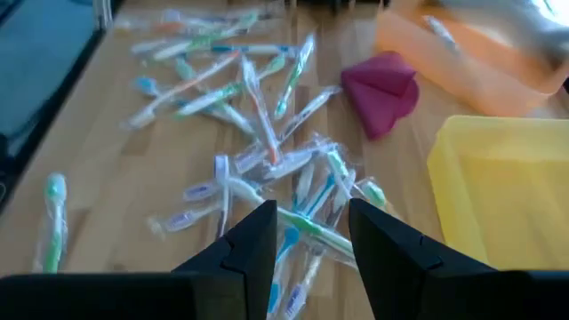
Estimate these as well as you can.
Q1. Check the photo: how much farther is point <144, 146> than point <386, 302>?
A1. 11.0 inches

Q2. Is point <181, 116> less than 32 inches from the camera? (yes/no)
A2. Yes

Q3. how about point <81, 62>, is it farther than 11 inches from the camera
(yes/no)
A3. Yes

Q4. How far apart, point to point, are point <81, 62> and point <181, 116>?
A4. 7.8 inches

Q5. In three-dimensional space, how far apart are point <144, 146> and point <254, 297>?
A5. 13.4 inches

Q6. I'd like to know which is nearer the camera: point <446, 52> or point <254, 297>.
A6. Point <254, 297>

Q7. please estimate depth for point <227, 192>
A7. 12.2 inches

